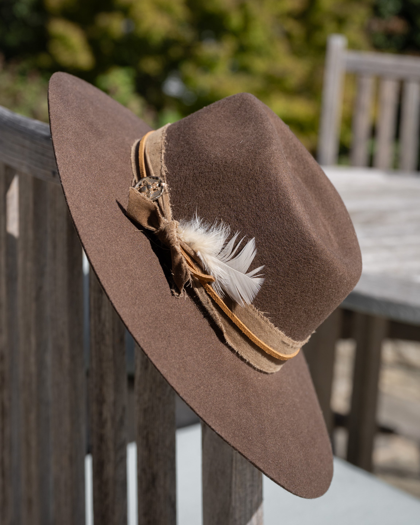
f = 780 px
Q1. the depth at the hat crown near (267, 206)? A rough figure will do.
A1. Roughly 22 in.

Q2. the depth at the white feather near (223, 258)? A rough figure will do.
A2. Roughly 22 in.

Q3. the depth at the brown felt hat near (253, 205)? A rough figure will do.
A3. Roughly 22 in.

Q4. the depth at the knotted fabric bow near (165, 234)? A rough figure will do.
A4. Roughly 22 in.

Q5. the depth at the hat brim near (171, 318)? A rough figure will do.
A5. Roughly 22 in.

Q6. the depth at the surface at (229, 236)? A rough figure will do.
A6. Roughly 22 in.

